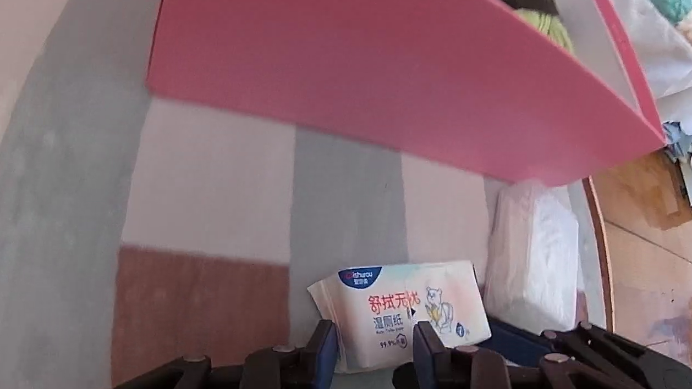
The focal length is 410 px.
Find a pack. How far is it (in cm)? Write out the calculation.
Location: (401, 314)
Edges: (386, 265), (411, 358)
Span in the image = √((411 - 386)² + (358 - 265)²) = 96 px
Physical span ≈ 3.9 cm
Distance = focal length × physical span / span in the image = 410 × 3.9 / 96 = 16.7 cm
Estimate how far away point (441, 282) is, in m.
0.175
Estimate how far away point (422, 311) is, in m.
0.166
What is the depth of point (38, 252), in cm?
11.3
